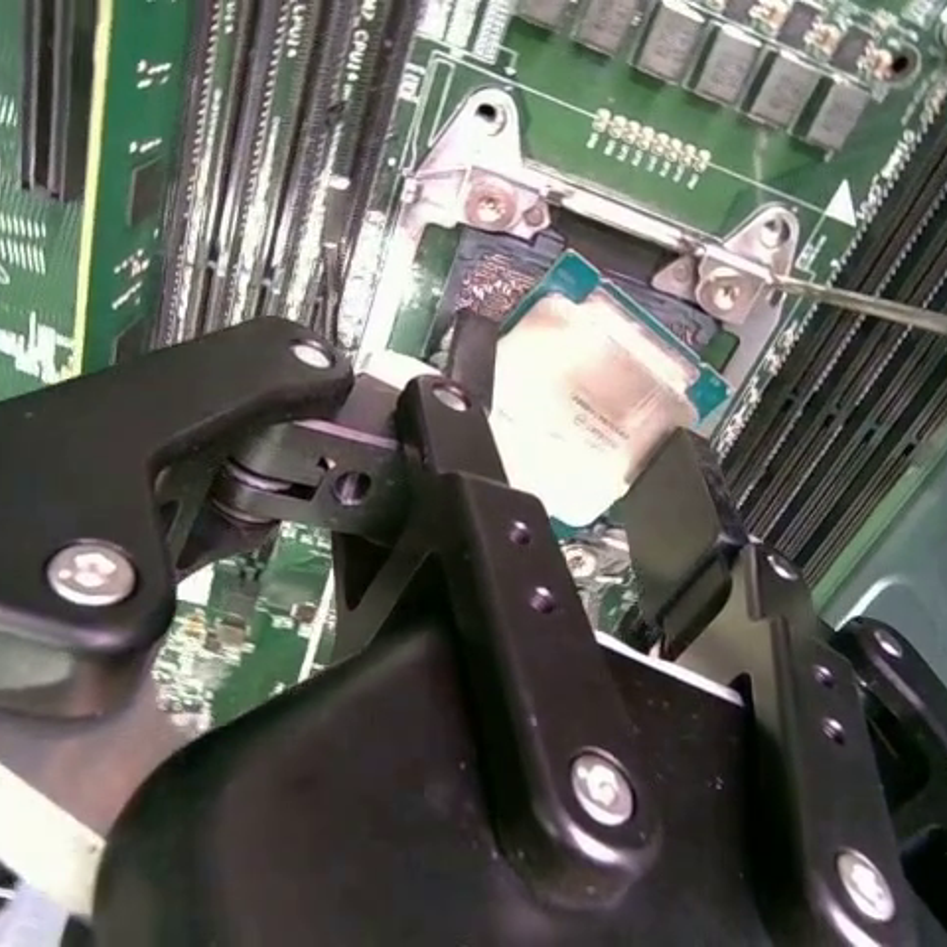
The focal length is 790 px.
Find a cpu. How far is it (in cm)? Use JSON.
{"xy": [600, 381], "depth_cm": 14.9}
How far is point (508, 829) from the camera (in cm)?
6.0
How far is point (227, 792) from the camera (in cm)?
5.4
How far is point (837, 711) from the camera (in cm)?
8.7
